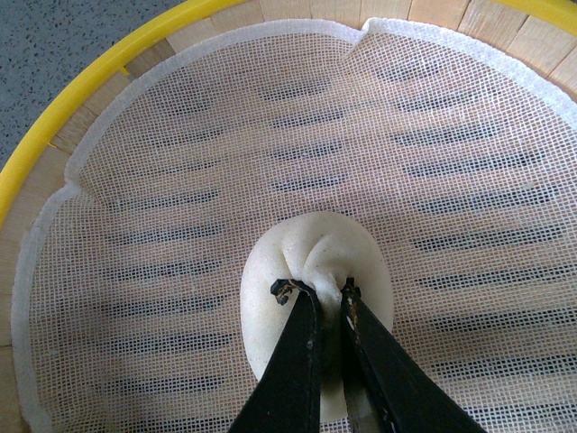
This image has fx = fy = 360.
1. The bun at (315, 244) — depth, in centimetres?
Its depth is about 9.3 centimetres.
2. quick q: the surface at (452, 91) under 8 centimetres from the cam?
no
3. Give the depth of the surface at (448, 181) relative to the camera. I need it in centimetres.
Roughly 13.2 centimetres.
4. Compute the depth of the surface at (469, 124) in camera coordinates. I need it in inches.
5.3 inches from the camera.
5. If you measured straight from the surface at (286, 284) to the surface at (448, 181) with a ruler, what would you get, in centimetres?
They're about 7.9 centimetres apart.
